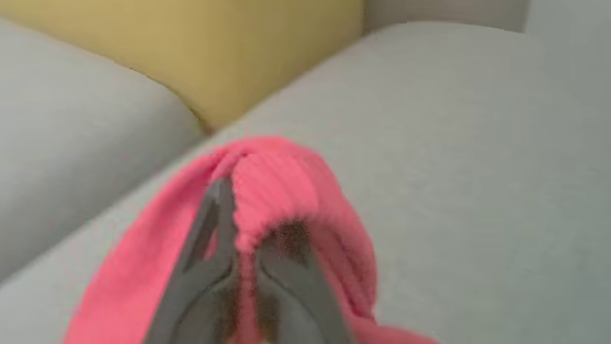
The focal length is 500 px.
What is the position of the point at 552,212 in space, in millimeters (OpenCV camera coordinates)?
(179, 29, 386)

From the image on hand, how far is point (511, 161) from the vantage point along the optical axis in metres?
0.431

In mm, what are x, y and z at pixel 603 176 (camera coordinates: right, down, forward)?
(233, 3, 418)

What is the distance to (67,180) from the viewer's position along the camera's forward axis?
51.6 cm

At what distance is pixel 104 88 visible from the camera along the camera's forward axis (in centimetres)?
62.5

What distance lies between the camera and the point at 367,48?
648 millimetres

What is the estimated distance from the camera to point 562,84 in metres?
0.531

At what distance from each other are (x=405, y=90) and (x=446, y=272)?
0.244m

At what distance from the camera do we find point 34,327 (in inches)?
12.65

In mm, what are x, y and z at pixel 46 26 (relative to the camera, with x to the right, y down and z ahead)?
(-480, -269, 857)

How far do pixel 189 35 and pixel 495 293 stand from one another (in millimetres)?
475

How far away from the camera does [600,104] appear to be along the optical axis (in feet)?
1.646

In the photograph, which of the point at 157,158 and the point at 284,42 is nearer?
the point at 157,158

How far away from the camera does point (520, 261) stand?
0.350m

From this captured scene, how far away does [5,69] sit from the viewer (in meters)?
0.651

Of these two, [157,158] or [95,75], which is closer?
[157,158]

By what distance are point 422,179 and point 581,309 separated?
0.461 feet

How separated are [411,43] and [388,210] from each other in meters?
0.328

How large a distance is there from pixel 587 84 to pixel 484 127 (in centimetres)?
14.5

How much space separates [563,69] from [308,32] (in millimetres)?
310
